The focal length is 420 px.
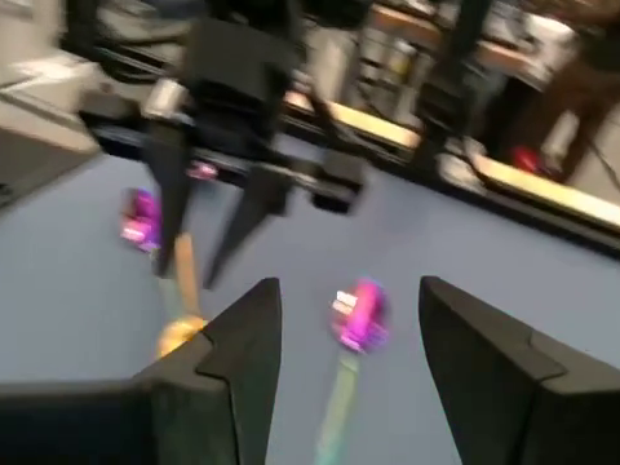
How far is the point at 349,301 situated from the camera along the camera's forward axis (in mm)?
376

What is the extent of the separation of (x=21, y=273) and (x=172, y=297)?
0.409ft

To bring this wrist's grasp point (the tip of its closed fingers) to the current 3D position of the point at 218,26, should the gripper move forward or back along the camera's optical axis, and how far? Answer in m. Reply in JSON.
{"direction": "forward", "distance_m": 0.097}

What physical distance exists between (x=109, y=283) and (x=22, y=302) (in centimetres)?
6.3

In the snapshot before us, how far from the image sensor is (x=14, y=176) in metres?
0.427

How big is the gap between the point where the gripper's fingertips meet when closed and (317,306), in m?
0.283

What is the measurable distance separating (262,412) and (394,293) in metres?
0.352

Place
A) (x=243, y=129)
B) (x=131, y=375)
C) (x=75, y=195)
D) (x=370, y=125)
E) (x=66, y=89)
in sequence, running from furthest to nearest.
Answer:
(x=66, y=89) → (x=370, y=125) → (x=75, y=195) → (x=131, y=375) → (x=243, y=129)

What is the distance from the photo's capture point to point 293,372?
0.328m

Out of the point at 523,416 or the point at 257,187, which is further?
the point at 257,187

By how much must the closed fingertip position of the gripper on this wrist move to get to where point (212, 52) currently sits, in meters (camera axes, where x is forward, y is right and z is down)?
(0.095, -0.057, -0.106)

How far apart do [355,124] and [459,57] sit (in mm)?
223

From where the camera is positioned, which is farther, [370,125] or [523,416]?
[370,125]

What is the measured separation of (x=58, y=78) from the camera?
2.305m

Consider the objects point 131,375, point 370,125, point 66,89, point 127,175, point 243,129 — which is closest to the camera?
point 243,129

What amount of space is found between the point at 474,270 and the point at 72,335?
40.6cm

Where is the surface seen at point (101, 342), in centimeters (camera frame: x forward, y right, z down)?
(31.2, -15.6, 8.3)

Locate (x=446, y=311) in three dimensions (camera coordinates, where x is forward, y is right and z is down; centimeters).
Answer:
(8.7, 2.8, 1.6)

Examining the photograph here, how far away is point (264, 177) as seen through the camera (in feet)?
0.801

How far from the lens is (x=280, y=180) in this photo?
243mm

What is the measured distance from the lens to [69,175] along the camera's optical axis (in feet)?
1.498

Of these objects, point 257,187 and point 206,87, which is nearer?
point 206,87

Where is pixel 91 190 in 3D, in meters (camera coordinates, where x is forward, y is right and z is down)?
(0.443, -0.233, -0.045)

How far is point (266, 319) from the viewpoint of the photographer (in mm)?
84

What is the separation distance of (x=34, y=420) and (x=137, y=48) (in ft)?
2.713

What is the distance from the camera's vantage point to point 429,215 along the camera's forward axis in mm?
555

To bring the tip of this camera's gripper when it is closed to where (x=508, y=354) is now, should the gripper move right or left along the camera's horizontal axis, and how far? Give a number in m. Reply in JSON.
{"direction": "right", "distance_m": 0.022}
